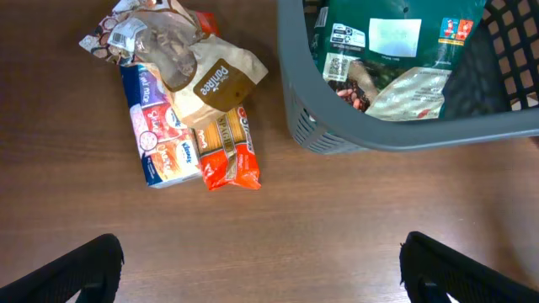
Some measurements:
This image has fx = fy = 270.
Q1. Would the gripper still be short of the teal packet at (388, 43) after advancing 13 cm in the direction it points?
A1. yes

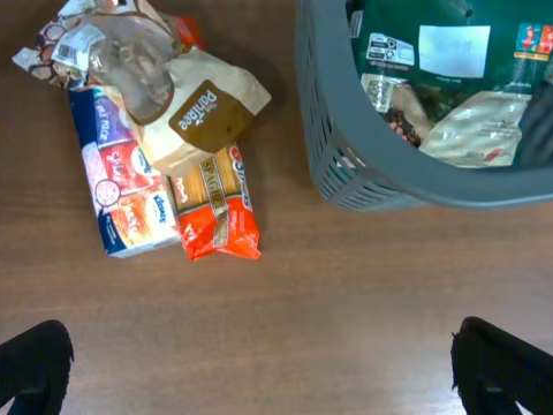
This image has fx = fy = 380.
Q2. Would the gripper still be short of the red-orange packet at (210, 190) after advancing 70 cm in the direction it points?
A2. no

